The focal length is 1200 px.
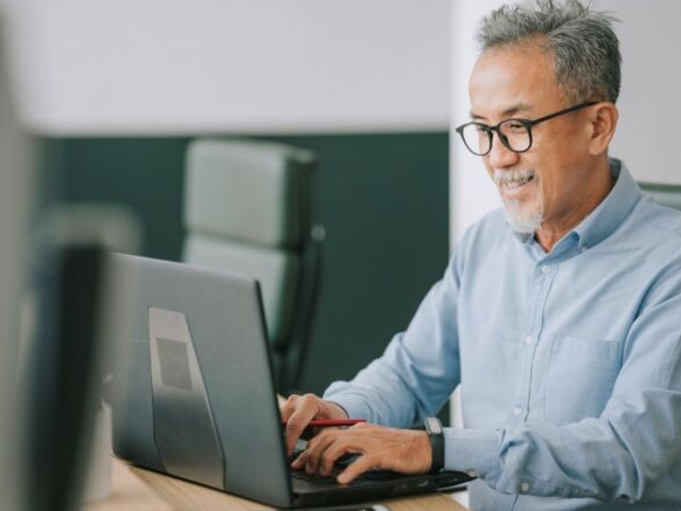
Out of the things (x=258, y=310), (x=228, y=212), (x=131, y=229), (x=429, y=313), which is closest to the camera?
(x=131, y=229)

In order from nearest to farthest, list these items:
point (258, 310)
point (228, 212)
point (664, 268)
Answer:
point (258, 310), point (664, 268), point (228, 212)

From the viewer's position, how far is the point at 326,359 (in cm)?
380

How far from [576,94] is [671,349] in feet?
1.40

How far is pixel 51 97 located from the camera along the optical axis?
47 cm

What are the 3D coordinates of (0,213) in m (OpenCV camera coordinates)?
(-0.13, -0.02, 0.48)

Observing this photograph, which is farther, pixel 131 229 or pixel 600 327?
pixel 600 327

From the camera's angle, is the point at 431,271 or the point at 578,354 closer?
the point at 578,354

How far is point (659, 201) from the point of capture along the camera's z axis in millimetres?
1848

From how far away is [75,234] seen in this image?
1.72ft

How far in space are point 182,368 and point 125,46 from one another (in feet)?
7.42

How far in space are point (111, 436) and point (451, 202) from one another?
2423 millimetres

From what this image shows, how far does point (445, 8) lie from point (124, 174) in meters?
1.22

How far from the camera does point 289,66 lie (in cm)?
378

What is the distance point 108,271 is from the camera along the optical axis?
558 mm

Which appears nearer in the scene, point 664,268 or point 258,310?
point 258,310

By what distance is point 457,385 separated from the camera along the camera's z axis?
204 centimetres

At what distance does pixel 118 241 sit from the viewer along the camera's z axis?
0.55 metres

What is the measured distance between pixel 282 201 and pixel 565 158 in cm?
82

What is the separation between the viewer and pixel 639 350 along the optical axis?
1.64 meters

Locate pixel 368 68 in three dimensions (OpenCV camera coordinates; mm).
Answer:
(90, -602, 3876)

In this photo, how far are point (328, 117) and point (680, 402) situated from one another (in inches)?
92.5

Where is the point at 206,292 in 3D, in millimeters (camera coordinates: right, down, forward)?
(-160, 45, 1436)
